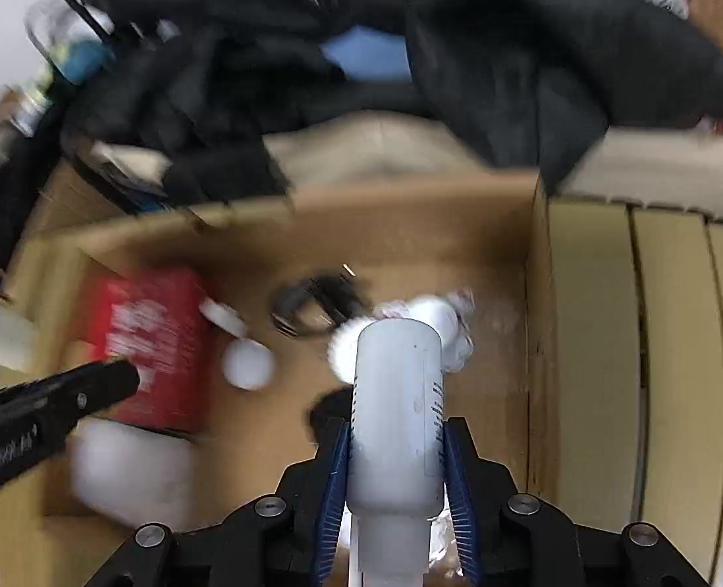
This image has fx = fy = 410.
[request] Measure point (207, 179) to the white pump bottle near (397, 412), straight line. Tell me briefly.
[reply] 12.3 inches
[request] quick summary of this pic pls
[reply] A black two-finger gripper holds a white bottle over an open wooden bin containing a red box and other small items, with black fabric behind it.
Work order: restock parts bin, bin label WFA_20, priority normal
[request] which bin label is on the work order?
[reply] The bin label is WFA_20.
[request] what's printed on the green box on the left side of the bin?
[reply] That box is red, not green, and its white lettering is too blurry to read.
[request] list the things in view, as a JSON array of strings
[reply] ["white bottle", "black gripper fingers with blue ridged pads", "red box with white lettering", "white round objects", "black looped item", "blurry white object", "wooden bin", "wooden slats", "black fabric"]
[request] How much distance separates the camera from the white pump bottle near (397, 412)? Tell me briefly.
[reply] Roughly 4.4 inches.
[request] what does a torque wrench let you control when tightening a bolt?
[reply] The tightening torque applied
